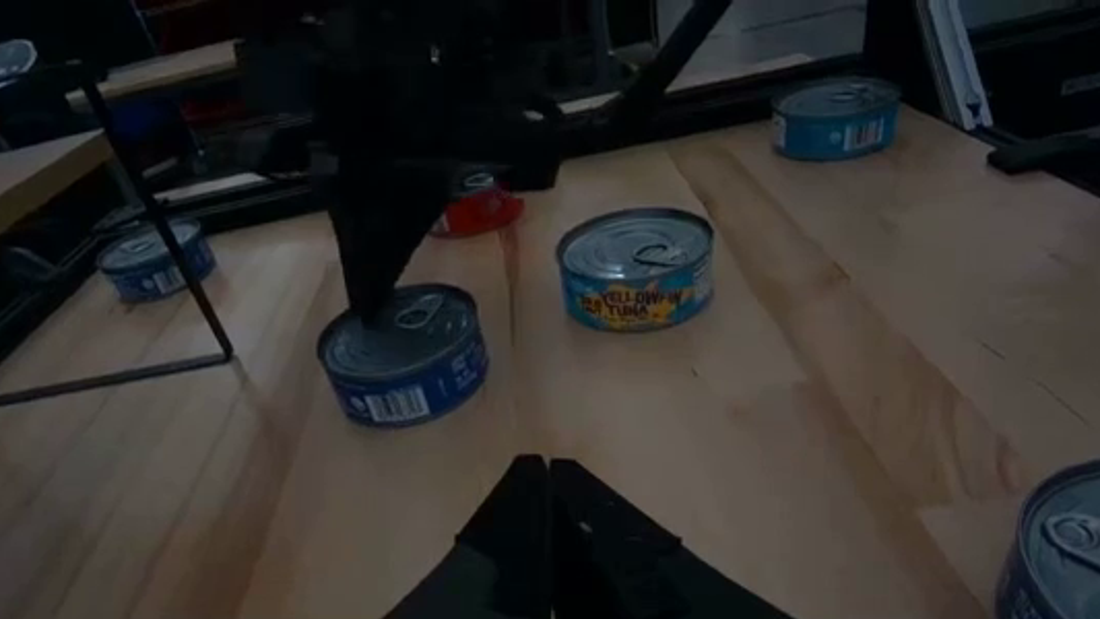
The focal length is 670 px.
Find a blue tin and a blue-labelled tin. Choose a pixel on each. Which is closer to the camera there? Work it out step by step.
Blue tin: pixel (137, 265), depth ≈ 50.1 cm
Blue-labelled tin: pixel (403, 362), depth ≈ 31.7 cm
Comparison: 31.7 < 50.1
Closer: blue-labelled tin
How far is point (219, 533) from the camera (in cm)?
29.3
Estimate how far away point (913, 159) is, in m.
0.449
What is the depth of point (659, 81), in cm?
55.8
